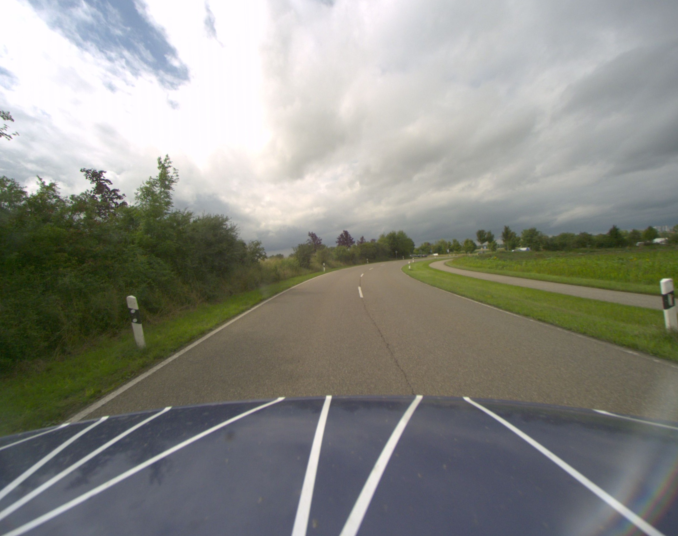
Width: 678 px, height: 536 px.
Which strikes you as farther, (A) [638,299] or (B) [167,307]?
(A) [638,299]

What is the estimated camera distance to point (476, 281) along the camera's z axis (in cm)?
1732

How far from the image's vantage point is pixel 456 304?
9.85 meters

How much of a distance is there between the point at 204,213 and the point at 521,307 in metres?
14.2

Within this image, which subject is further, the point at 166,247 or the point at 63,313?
the point at 166,247

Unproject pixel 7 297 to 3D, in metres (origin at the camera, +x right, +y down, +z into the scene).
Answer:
(-6.28, 0.56, 4.82)

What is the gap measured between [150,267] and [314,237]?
1799 inches

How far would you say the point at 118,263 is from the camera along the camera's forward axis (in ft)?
24.3

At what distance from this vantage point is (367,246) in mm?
67044

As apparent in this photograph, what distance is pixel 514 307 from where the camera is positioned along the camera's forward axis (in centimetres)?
907

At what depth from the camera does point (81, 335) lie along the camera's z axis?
521cm

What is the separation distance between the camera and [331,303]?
10648mm

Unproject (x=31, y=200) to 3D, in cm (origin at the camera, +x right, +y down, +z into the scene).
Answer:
(-843, -186, 696)

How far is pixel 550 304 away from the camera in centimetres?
947

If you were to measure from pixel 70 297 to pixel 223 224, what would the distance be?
7.23m

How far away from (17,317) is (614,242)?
101496 mm

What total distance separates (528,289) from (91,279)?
56.6 ft

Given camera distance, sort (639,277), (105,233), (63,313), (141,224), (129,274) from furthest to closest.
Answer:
(639,277)
(141,224)
(105,233)
(129,274)
(63,313)

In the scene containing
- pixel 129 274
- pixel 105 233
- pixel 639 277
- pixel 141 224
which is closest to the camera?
pixel 129 274

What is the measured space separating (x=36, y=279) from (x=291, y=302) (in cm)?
689

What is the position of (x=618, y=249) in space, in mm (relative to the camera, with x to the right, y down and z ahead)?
(71112, -4842, 71158)

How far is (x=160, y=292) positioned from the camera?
8355 millimetres
